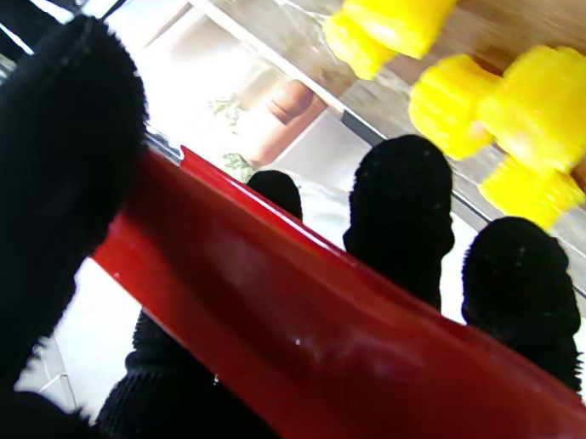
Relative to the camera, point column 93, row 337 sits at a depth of 72.5 cm.
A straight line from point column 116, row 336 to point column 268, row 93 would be 47.4 cm long.
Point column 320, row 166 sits 71.3 cm from the camera.
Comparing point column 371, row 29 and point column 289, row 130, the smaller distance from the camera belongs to point column 371, row 29.
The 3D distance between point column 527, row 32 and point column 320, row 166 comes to 50.0 cm.
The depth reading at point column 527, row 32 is 21.6 cm.
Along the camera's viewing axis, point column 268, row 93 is 79.0 cm out.
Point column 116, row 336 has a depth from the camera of 71.1 cm.
